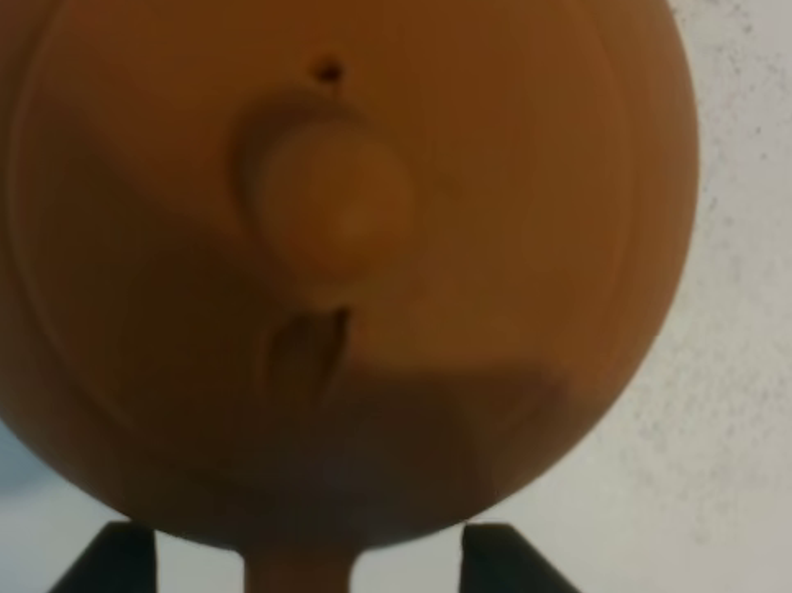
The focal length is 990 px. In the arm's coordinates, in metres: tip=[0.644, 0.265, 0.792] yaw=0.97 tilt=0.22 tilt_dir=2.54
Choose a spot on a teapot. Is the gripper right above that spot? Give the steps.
Teapot: at (299, 212)
Spot straight below the gripper: (317, 557)
Gap right in the image ≈ -0.003 m
Gap up in the image ≈ 0.045 m
Image right, in the arm's axes = (cos(yaw), sin(yaw)) = (cos(0.97), sin(0.97)) = (0.565, 0.825)
Image up, in the arm's axes = (-sin(yaw), cos(yaw)) = (-0.825, 0.565)
Move = gap right × image right + gap up × image up = -0.003 × (0.565, 0.825) + 0.045 × (-0.825, 0.565) = (-0.039, 0.023) m
New position = tip + move = (0.644, 0.265) + (-0.039, 0.023) = (0.605, 0.288) m
Distance to move = √((-0.039)² + 0.023²) = 0.045 m
Lined up (within 0.02 m)? 0.045 ≥ 0.02, so no
